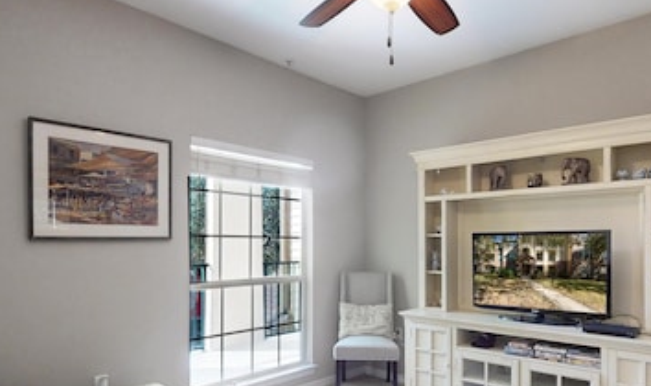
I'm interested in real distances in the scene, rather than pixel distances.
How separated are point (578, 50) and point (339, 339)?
9.54 feet

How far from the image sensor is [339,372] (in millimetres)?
3320

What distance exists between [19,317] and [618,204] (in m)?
3.56

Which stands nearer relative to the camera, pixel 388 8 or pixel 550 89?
pixel 388 8

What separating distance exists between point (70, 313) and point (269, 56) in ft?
7.34

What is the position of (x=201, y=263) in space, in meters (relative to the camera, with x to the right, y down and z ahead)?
(-0.89, 0.54, 3.19)

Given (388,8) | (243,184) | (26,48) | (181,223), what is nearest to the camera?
(388,8)

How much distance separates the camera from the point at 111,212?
2.67 meters

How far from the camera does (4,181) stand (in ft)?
7.70

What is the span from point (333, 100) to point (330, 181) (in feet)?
2.43

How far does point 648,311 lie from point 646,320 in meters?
0.06

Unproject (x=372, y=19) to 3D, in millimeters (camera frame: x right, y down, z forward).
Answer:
(313, -1077, 2882)

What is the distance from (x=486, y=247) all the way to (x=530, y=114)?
1036mm

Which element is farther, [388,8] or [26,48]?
[26,48]

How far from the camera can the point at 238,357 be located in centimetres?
334

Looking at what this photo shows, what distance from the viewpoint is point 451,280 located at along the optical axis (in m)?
3.32

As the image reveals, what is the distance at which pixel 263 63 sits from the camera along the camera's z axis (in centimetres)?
356

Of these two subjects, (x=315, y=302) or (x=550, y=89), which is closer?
(x=550, y=89)

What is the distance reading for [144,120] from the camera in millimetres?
2874

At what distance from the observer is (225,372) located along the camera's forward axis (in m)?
3.25

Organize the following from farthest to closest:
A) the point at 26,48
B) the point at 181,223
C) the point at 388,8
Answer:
the point at 181,223 > the point at 26,48 > the point at 388,8

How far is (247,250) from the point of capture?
137 inches

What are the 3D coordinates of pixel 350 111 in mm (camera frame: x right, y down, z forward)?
(256, -744, 4213)
